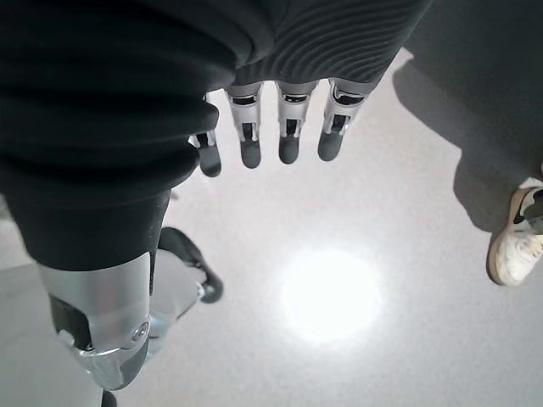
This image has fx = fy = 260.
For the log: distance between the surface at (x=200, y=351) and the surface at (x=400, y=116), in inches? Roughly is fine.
approximately 30 inches
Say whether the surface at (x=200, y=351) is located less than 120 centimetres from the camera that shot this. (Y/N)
Y
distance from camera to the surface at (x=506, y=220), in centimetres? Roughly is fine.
approximately 67 centimetres
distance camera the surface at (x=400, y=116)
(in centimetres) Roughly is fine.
approximately 70 centimetres
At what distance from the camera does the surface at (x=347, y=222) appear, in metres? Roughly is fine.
approximately 0.64 metres
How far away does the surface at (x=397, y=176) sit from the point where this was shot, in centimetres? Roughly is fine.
approximately 67 centimetres
